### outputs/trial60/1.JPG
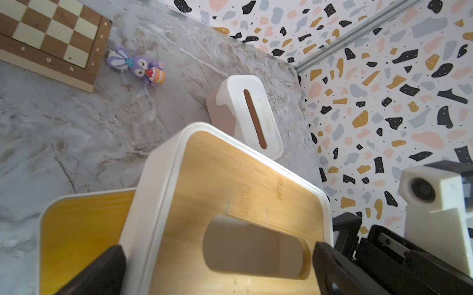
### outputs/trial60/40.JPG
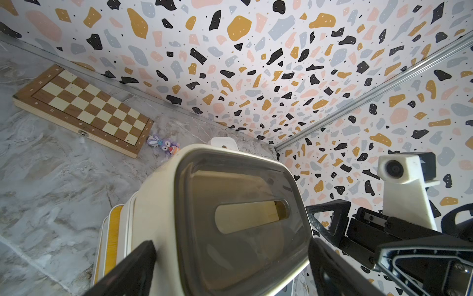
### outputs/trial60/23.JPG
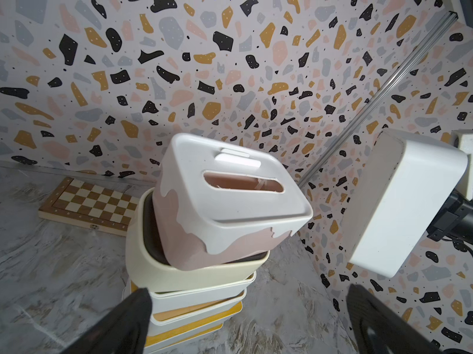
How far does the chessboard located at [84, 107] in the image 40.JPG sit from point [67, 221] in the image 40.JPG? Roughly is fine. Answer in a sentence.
The direct distance between point [67, 221] in the image 40.JPG and the chessboard located at [84, 107] in the image 40.JPG works out to 24 cm.
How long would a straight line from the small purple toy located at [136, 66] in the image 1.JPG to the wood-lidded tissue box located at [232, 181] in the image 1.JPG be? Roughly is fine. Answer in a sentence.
The small purple toy located at [136, 66] in the image 1.JPG and the wood-lidded tissue box located at [232, 181] in the image 1.JPG sit about 31 cm from each other.
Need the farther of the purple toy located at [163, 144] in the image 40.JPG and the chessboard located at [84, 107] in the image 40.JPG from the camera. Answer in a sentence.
Ranking the purple toy located at [163, 144] in the image 40.JPG and the chessboard located at [84, 107] in the image 40.JPG by depth, the farther comes out as the purple toy.
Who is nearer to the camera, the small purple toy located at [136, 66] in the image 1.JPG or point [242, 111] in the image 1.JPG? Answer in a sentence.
Between point [242, 111] in the image 1.JPG and the small purple toy located at [136, 66] in the image 1.JPG, the nearer to the camera turns out to be the small purple toy located at [136, 66] in the image 1.JPG.
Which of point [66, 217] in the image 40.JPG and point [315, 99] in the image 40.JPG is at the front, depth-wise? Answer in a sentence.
Looking at point [66, 217] in the image 40.JPG and point [315, 99] in the image 40.JPG, what sits nearer the lens is point [66, 217] in the image 40.JPG.
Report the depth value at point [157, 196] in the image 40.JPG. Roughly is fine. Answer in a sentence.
The distance between the lens and point [157, 196] in the image 40.JPG is 11 cm.
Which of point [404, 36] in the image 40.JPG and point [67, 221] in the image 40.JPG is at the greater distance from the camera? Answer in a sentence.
When point [404, 36] in the image 40.JPG and point [67, 221] in the image 40.JPG are compared by camera distance, the farther is point [404, 36] in the image 40.JPG.
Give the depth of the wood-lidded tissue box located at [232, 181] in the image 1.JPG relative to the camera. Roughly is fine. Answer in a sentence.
In camera coordinates, the wood-lidded tissue box located at [232, 181] in the image 1.JPG has a depth of 12 cm.
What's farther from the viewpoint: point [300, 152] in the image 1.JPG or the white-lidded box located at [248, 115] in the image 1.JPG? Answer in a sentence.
For point [300, 152] in the image 1.JPG versus the white-lidded box located at [248, 115] in the image 1.JPG, the deeper object is point [300, 152] in the image 1.JPG.
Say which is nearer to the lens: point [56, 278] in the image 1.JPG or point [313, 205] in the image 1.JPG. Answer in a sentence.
The nearer to the camera, of point [56, 278] in the image 1.JPG and point [313, 205] in the image 1.JPG, is point [56, 278] in the image 1.JPG.
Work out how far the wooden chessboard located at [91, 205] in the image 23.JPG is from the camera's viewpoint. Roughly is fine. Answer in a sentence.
The distance from the camera to the wooden chessboard located at [91, 205] in the image 23.JPG is 58 cm.
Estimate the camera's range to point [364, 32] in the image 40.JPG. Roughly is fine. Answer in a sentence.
Seen from the camera, point [364, 32] in the image 40.JPG lies at a depth of 50 cm.
